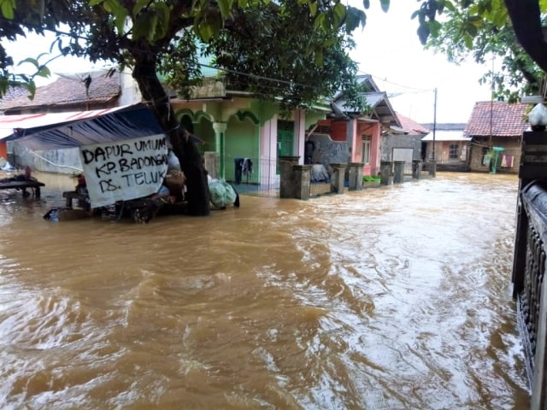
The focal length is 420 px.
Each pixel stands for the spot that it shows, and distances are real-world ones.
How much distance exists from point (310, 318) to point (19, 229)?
20.9ft

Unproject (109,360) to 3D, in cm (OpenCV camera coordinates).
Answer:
(-123, 116, 314)

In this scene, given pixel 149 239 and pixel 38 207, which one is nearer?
pixel 149 239

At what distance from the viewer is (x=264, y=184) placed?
15.2m

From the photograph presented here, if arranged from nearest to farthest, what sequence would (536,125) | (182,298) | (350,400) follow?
(350,400)
(536,125)
(182,298)

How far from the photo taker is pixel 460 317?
417 cm

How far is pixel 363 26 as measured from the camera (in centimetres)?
220

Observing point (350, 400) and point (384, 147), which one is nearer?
point (350, 400)

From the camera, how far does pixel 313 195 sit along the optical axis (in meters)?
13.8

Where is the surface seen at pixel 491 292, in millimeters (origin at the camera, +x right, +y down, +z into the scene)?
(2532, 1020, 4879)

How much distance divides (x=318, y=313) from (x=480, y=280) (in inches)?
99.2

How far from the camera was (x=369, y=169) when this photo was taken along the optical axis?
21.7m

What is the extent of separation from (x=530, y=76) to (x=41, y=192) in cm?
1434

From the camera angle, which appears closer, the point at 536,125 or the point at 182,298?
the point at 536,125

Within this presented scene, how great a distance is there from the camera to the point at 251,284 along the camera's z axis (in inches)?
194

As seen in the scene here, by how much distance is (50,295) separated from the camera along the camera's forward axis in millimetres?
4422

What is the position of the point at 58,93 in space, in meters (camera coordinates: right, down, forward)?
(-10.63, -5.52, 20.73)

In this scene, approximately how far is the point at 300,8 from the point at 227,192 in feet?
15.9

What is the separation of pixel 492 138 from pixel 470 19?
93.0 feet

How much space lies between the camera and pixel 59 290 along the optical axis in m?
4.55

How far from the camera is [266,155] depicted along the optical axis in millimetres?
15086

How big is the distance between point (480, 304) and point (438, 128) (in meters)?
33.0

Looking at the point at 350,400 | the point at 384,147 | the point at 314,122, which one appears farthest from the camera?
the point at 384,147
